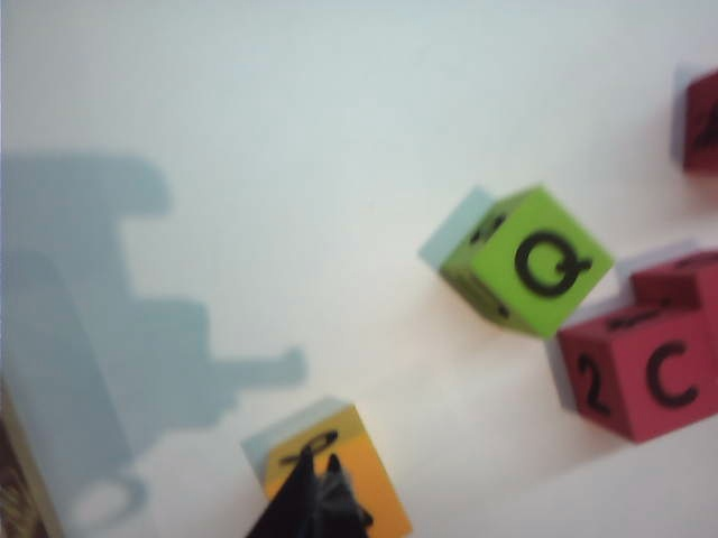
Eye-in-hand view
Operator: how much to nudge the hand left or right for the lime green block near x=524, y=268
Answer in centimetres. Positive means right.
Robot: 7.9
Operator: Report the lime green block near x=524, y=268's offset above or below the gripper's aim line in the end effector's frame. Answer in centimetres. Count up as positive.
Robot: -3.2
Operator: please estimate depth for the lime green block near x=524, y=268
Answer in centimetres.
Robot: 23.2
